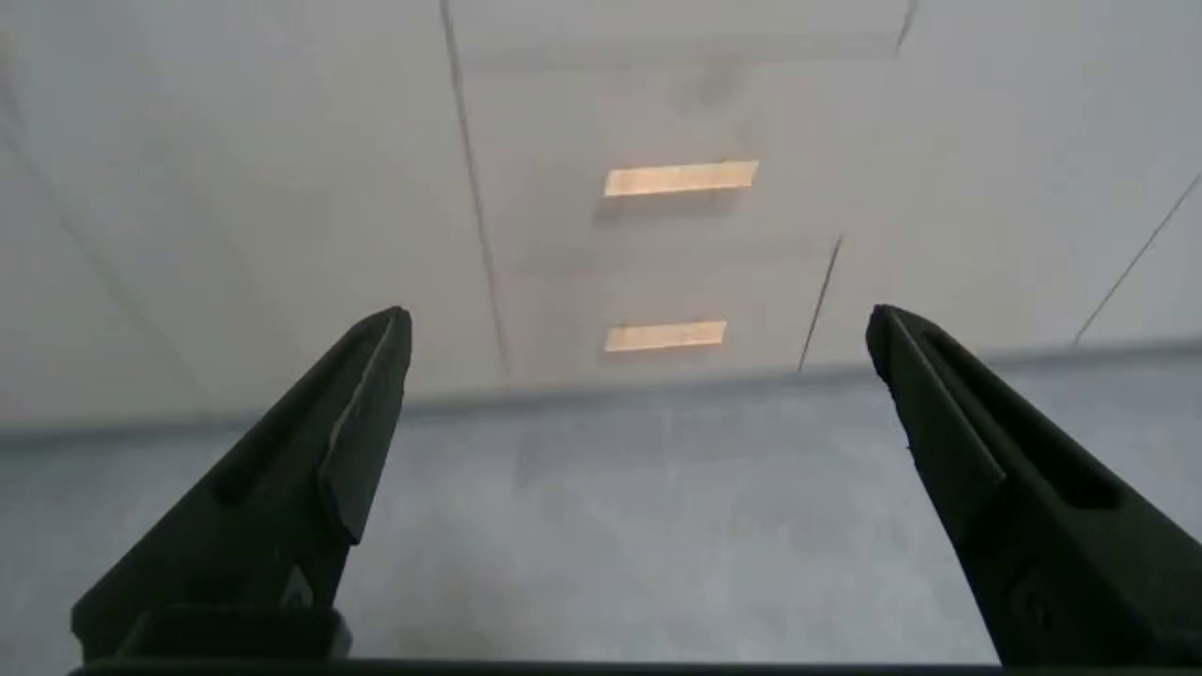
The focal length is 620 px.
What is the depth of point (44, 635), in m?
0.708
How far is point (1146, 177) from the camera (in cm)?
75.4
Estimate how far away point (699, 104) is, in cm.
60.6
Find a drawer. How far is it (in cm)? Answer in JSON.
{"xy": [754, 293], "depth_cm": 80.2}
